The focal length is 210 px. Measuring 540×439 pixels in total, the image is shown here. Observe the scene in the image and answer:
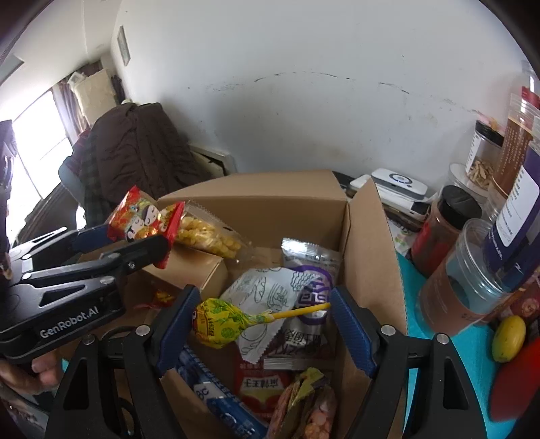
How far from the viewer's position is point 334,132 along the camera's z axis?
36.2cm

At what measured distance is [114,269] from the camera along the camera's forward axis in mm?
90

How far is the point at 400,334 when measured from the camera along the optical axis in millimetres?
65

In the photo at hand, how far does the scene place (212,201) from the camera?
23.0 cm

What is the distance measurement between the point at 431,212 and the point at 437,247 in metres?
0.041

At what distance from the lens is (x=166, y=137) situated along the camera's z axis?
621 mm

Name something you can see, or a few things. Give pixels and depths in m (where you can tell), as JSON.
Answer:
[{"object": "dark-lidded jar", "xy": [445, 229]}, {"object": "teal tabletop", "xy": [411, 290], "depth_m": 0.199}, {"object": "smaller cardboard box", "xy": [192, 270], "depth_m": 0.177}, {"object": "yellow lollipop", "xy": [222, 320], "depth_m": 0.092}, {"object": "brown jacket", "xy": [141, 152], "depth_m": 0.570}]

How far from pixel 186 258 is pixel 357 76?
1.200 feet

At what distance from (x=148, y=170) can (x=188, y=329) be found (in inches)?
26.36

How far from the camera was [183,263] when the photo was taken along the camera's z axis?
0.183 meters

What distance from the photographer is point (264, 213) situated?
229mm

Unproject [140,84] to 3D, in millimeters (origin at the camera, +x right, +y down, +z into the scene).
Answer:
(-967, -1127, 1081)

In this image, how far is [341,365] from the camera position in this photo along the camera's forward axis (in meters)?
0.130

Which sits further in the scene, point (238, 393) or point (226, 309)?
point (238, 393)

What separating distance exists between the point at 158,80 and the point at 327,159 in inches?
42.04

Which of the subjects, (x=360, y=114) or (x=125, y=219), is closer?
(x=125, y=219)

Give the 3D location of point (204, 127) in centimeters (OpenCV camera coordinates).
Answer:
(-25.6, -42.5, 75.5)

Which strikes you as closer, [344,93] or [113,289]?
[113,289]
